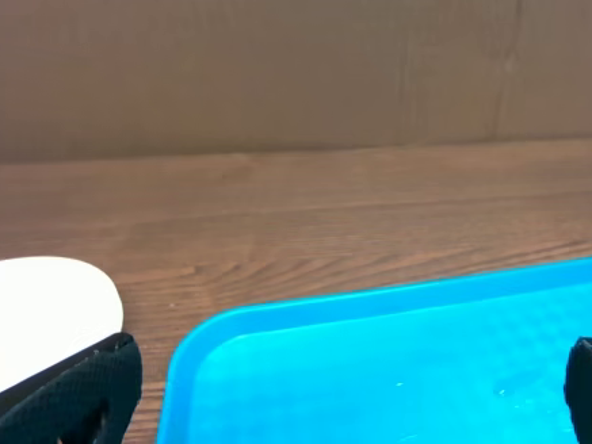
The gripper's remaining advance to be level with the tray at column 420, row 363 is 15.0 centimetres.
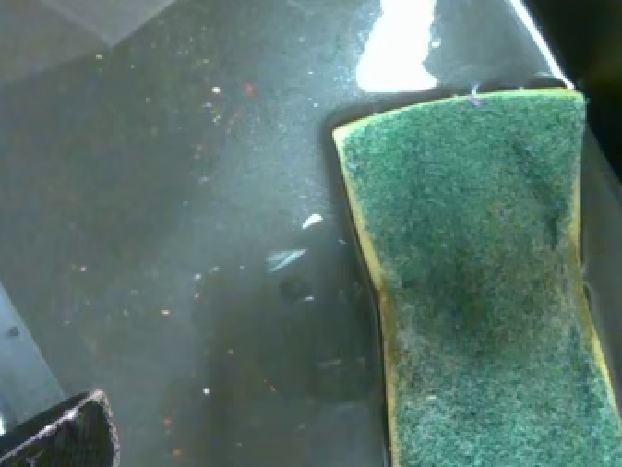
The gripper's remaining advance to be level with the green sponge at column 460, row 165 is 4.5 centimetres.
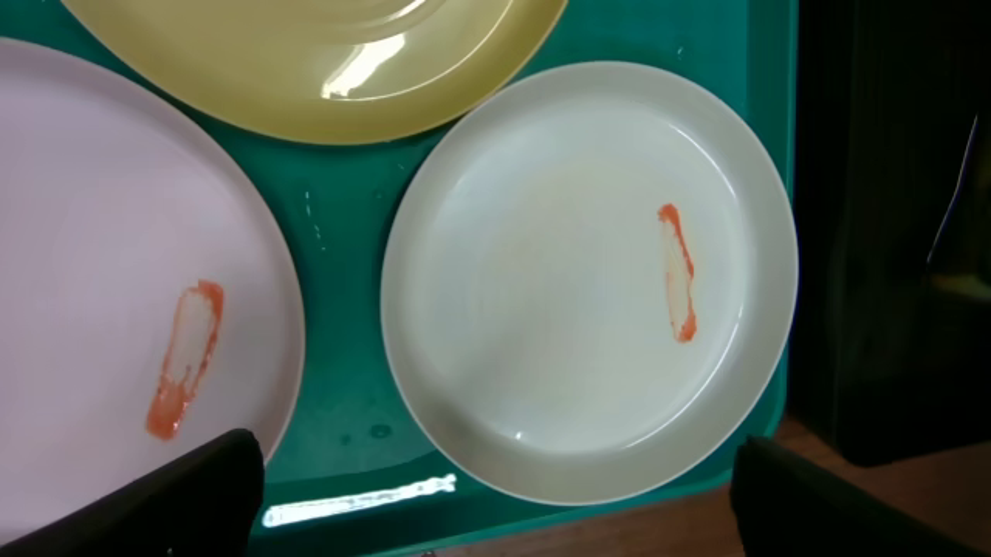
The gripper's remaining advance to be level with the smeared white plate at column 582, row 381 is 11.8 centimetres.
